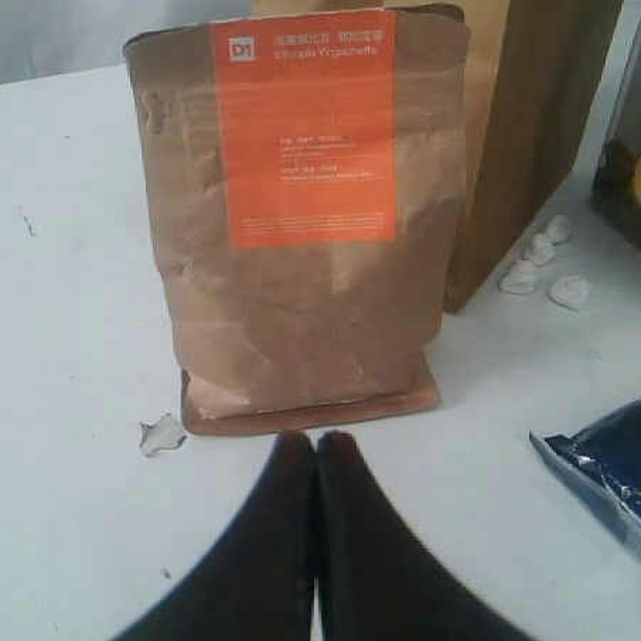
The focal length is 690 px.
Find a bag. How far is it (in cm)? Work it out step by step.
Position in the image: (302, 137)
Endpoints: (153, 237), (462, 201)
Size in the image = sqrt((462 - 153)**2 + (237 - 201)**2) = 311 px
Physical size ~ 12.5 cm
Depth = focal length * physical size / size in the image = 690 * 12.5 / 311 = 27.7 cm
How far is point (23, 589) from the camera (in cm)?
26.6
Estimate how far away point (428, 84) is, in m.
0.265
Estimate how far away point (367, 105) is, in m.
0.264
